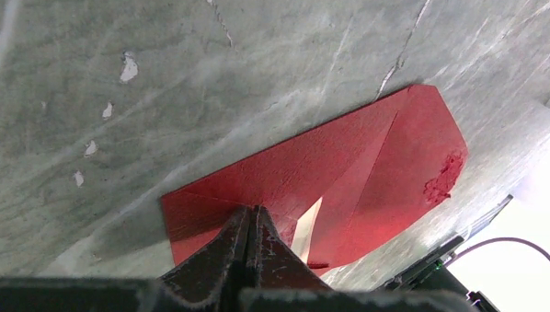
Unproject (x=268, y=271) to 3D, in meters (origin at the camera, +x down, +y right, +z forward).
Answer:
(0.025, -0.001, 0.084)

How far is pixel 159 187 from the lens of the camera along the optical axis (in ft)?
0.370

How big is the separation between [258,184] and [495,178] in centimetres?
42.7

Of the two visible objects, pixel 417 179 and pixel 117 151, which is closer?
pixel 117 151

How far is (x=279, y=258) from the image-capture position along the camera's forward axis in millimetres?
92

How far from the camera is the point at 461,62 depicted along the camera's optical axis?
0.185 m

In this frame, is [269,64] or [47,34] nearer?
[47,34]

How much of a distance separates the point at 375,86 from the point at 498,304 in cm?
84.9

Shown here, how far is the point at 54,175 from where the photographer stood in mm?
88

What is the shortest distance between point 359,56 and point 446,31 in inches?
1.96

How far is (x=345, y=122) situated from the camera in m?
0.153

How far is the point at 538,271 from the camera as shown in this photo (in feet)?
2.430

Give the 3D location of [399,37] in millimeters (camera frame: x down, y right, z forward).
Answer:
(-41, 43, 138)

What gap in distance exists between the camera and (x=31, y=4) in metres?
0.064

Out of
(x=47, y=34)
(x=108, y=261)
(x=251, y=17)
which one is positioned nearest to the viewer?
(x=47, y=34)

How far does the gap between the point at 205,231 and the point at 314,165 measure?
0.050m

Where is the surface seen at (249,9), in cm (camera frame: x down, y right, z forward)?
(-3.3, -0.6, 9.1)

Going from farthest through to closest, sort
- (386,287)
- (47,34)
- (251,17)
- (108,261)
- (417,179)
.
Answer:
1. (386,287)
2. (417,179)
3. (108,261)
4. (251,17)
5. (47,34)

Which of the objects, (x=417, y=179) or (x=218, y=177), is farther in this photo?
(x=417, y=179)

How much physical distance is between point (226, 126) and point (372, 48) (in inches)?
2.22

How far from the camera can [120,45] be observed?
0.255ft

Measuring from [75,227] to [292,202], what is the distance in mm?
91

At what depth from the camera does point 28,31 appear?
0.066 metres
